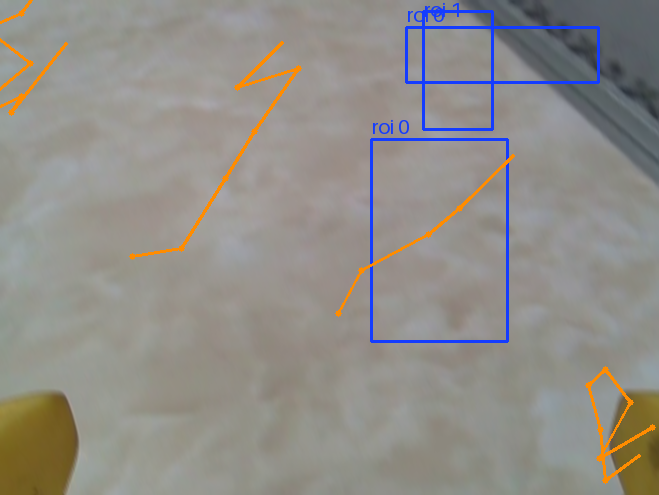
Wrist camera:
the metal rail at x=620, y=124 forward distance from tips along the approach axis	26 centimetres
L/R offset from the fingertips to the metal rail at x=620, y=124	right: 17 centimetres
